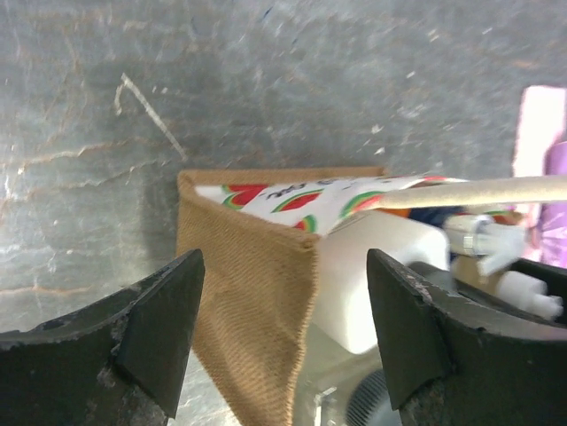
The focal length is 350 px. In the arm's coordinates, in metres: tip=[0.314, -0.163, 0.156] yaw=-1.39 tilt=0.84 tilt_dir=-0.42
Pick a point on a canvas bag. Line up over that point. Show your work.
Canvas bag: pixel (260, 262)
Where the gripper would land: (246, 236)
Offset right in the image ≈ 0.003 m
Offset up in the image ≈ -0.011 m
Image right, in the arm's axes = (cos(yaw), sin(yaw)) = (cos(-1.39), sin(-1.39)) = (0.180, -0.984)
Image up, in the arm's axes = (-sin(yaw), cos(yaw)) = (0.984, 0.180)
Move = offset right · image right + offset up · image up = 0.003 · (0.180, -0.984) + (-0.011) · (0.984, 0.180) = (-0.010, -0.005) m
Goal = tip + move = (0.314, -0.163) + (-0.010, -0.005) = (0.304, -0.168) m
Length of the move = √((-0.010)² + (-0.005)²) = 0.011 m
Lined up before the move (within 0.02 m)? 0.011 < 0.02, so yes
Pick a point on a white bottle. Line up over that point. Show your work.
White bottle: pixel (343, 312)
Where the gripper would land: (246, 236)
Offset right in the image ≈ 0.026 m
Offset up in the image ≈ -0.029 m
Image right, in the arm's axes = (cos(yaw), sin(yaw)) = (cos(-1.39), sin(-1.39)) = (0.180, -0.984)
Image up, in the arm's axes = (-sin(yaw), cos(yaw)) = (0.984, 0.180)
Move = offset right · image right + offset up · image up = 0.026 · (0.180, -0.984) + (-0.029) · (0.984, 0.180) = (-0.024, -0.031) m
Goal = tip + move = (0.314, -0.163) + (-0.024, -0.031) = (0.290, -0.194) m
Length of the move = √((-0.024)² + (-0.031)²) = 0.039 m
Lined up before the move (within 0.02 m)? 0.039 ≥ 0.02, so no
